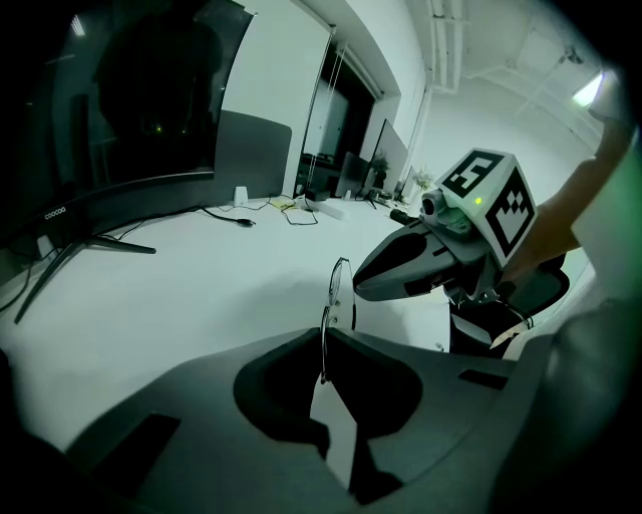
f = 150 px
What distance separates the spot at <289, 121> from the camera? Answer: The estimated depth of the spot at <289, 121> from the camera is 59.4 cm.
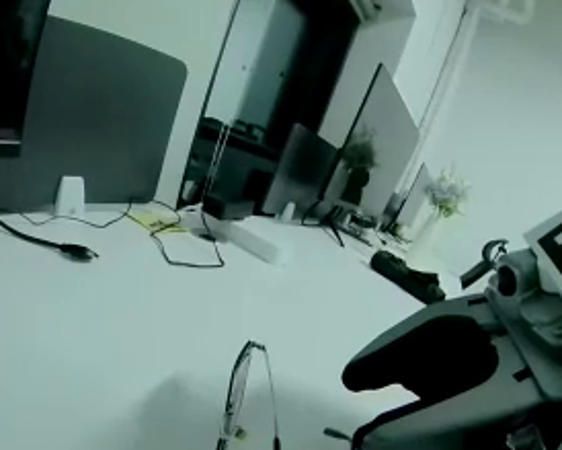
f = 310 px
What distance separates the spot at <249, 282> from the camera? Answer: The estimated depth of the spot at <249, 282> from the camera is 42.7 cm.
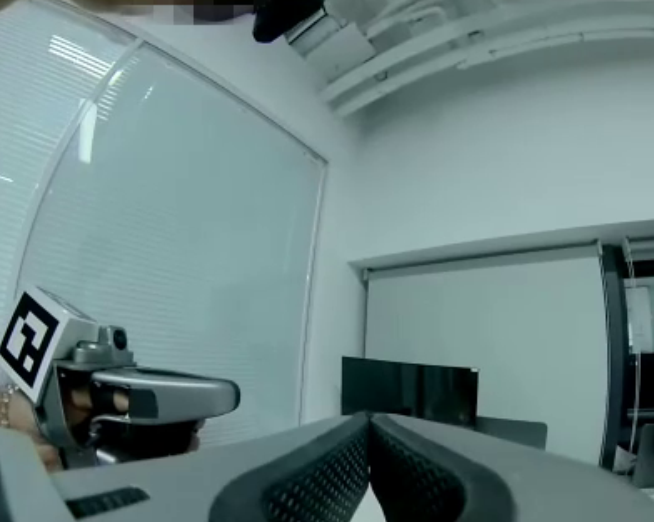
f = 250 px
What distance separates the spot at <514, 257> from the camera? Answer: The estimated depth of the spot at <514, 257> from the camera is 108.0 cm.
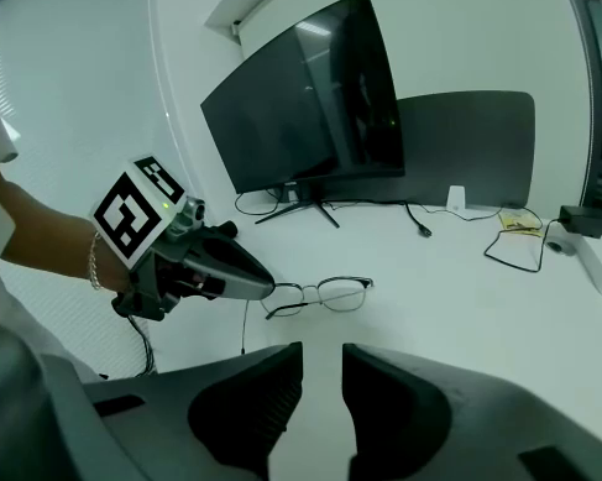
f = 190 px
What distance separates the spot at <391, 230> from the camera? Answer: The estimated depth of the spot at <391, 230> from the camera is 36.5 cm.
